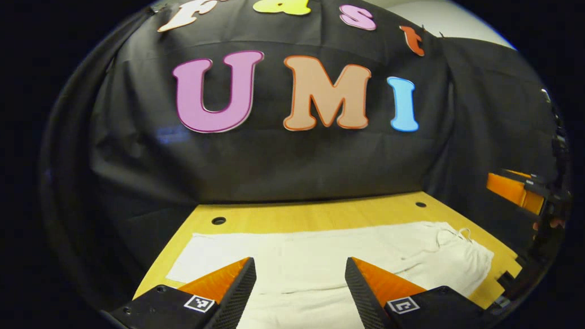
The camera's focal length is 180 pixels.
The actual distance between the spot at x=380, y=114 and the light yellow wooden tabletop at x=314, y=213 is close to 0.489 m.
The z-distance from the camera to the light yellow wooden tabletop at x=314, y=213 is 0.618 m.
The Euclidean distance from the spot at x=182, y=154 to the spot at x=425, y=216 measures 0.953 m.
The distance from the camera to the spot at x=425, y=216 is 0.539 m.
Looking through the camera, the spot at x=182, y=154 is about 0.561 m away.
